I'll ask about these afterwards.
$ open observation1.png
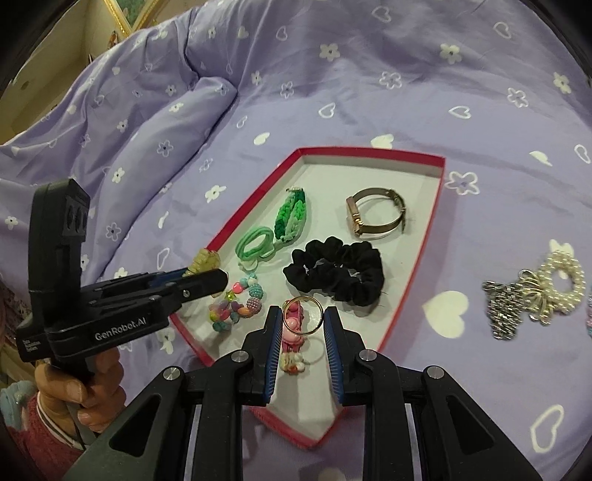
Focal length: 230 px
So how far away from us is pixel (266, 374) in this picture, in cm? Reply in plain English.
About 7.4 cm from the camera.
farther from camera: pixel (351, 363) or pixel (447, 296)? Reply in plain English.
Pixel (447, 296) is farther.
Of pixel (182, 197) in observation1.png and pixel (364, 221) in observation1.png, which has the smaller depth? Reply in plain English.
That would be pixel (364, 221) in observation1.png.
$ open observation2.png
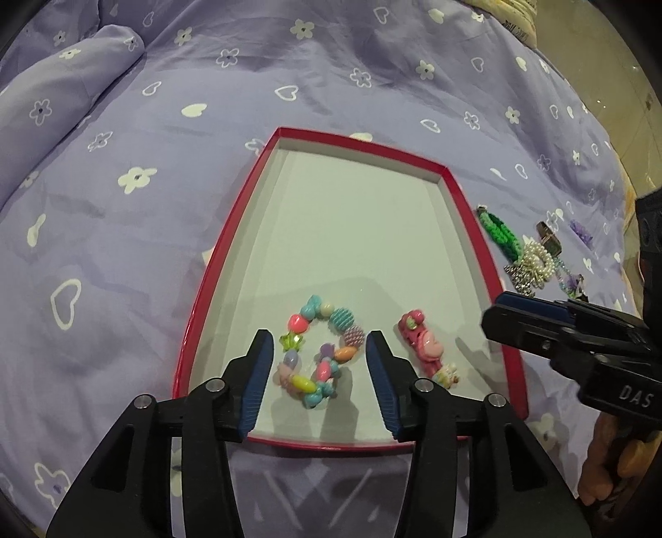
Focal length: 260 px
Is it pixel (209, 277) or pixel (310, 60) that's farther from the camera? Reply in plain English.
Pixel (310, 60) sits farther back.
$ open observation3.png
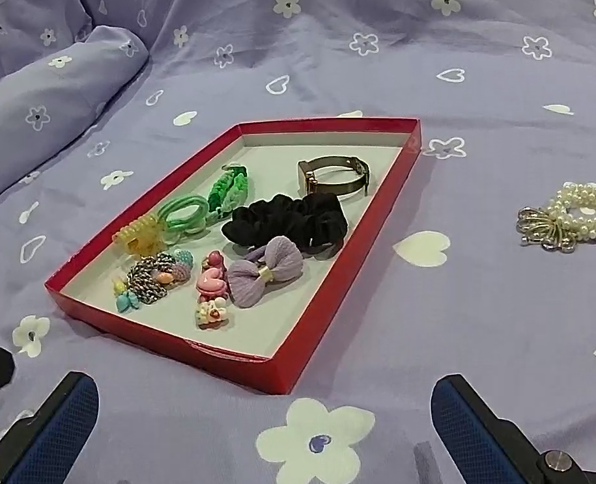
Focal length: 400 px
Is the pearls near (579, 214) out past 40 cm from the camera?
No
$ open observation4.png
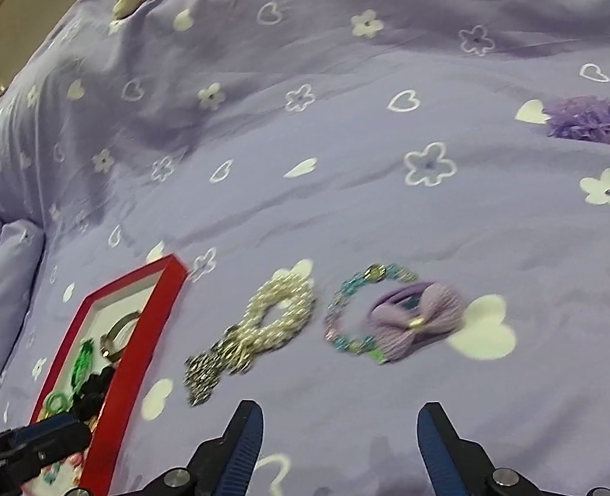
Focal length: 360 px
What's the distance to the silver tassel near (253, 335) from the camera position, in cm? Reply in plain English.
I'd estimate 24.1 cm.
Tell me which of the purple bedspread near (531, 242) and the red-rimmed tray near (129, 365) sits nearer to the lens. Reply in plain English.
Pretty sure it's the purple bedspread.
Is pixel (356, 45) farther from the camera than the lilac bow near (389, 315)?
Yes
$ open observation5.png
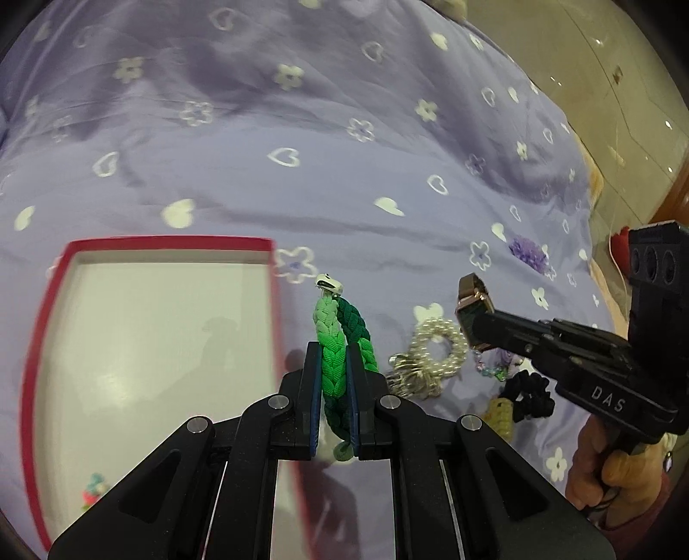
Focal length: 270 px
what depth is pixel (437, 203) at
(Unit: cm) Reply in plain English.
I'd estimate 36.4 cm.
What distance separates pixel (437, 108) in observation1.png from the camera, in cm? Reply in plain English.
Pixel (437, 108) in observation1.png sits about 25.6 cm away.
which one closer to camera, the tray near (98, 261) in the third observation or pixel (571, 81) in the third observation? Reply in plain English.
The tray near (98, 261) in the third observation.
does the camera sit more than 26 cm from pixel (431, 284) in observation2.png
No
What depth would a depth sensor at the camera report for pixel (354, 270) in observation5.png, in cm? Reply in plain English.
Somewhere near 25.8 cm.
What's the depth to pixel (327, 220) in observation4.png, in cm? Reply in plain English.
Close to 29.9 cm.
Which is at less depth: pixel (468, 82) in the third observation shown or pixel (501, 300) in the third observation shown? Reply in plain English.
The nearer one is pixel (501, 300) in the third observation shown.
